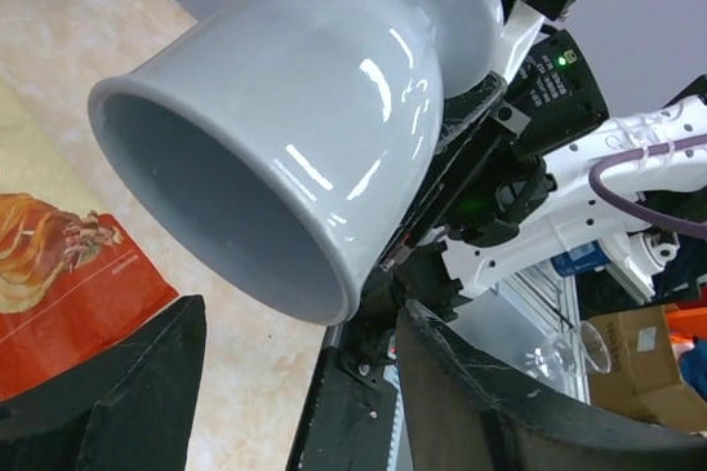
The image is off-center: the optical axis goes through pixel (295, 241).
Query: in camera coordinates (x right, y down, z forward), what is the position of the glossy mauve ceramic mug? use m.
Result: (-0.006, -0.025, 0.123)
